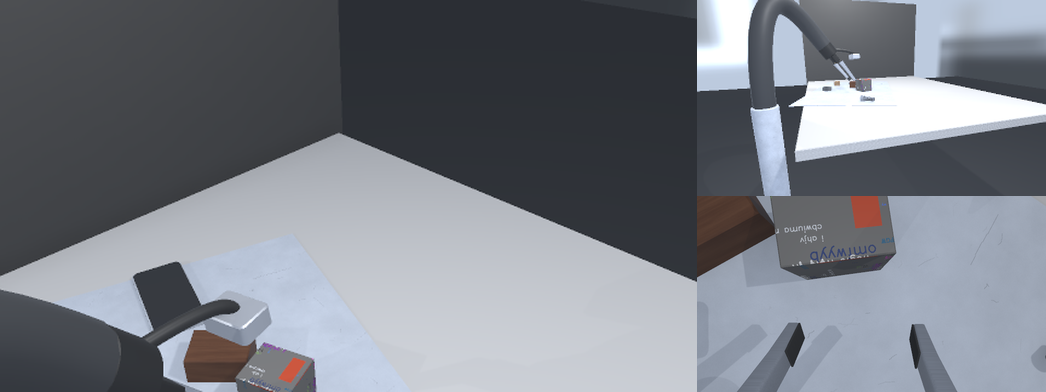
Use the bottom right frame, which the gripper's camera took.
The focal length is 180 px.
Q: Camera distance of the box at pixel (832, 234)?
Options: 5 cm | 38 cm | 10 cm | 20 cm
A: 10 cm
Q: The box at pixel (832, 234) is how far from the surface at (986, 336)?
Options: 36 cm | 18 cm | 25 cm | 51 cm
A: 18 cm
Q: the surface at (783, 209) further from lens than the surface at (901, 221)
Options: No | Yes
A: No
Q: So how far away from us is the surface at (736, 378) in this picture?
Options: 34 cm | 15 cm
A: 15 cm
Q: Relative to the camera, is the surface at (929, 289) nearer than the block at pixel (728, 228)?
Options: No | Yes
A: No
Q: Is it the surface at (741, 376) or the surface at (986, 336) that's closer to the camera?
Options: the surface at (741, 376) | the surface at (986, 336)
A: the surface at (741, 376)
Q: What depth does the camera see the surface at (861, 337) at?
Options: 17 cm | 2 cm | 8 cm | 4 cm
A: 17 cm
